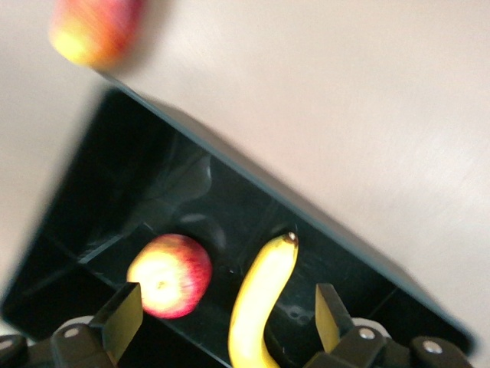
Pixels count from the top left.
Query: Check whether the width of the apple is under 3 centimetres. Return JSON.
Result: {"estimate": false}
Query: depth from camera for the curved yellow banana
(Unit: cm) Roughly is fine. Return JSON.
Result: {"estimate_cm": 28}
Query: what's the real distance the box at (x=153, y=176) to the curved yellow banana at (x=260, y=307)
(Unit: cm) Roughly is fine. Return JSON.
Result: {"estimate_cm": 17}
